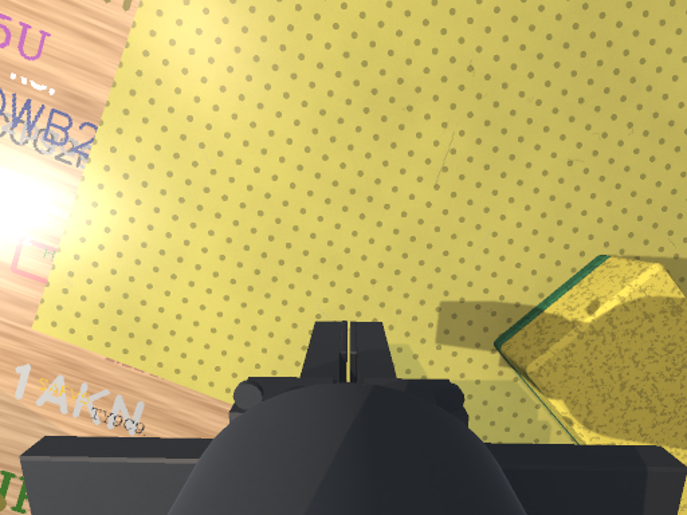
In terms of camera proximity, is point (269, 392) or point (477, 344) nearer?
point (269, 392)

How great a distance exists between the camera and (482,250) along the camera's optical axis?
0.532 ft

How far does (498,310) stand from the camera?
0.546ft

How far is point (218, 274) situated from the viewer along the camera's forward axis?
16.0 centimetres

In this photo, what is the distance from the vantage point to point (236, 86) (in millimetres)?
149

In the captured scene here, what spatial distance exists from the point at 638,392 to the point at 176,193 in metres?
0.225

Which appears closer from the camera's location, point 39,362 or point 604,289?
point 604,289

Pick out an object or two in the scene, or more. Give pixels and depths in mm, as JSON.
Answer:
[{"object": "sponge", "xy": [609, 356], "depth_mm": 137}]

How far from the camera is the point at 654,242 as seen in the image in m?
0.164

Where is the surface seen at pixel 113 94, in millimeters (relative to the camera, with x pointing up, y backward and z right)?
(74, -147, -105)

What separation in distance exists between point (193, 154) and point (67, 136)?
5.9cm

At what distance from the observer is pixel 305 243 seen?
15.9cm

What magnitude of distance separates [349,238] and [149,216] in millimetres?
96

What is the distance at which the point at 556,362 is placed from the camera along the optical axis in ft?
0.450

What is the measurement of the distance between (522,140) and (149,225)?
183 mm

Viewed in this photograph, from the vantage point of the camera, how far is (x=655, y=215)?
6.39 inches

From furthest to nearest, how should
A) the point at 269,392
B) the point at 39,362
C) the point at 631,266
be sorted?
the point at 39,362 → the point at 631,266 → the point at 269,392

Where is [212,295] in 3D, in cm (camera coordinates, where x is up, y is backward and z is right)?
(-1.9, -16.1, -6.5)
